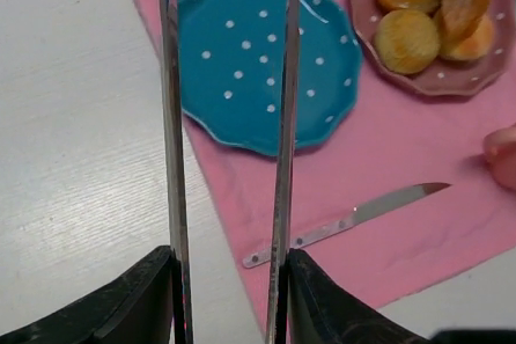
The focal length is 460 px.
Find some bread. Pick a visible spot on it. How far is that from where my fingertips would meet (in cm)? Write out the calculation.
Where the fingertips would meet: at (230, 257), depth ≈ 14.9 cm
Bread: at (406, 39), depth ≈ 43.6 cm
Forward = object depth - fingertip depth = 43.6 - 14.9 = 28.7 cm
Right of the fingertips ≈ 16.0 cm
Down from the fingertips ≈ -17.7 cm
Distance = √(forward² + right² + down²) = √(28.7² + 16.0² + (-17.7)²) = 37.3 cm
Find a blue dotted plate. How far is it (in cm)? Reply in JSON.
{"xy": [256, 56], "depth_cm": 45.1}
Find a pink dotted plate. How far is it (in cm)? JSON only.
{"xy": [440, 86], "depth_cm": 48.0}
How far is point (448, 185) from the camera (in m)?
0.47
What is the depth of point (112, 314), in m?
0.09
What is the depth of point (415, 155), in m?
0.47
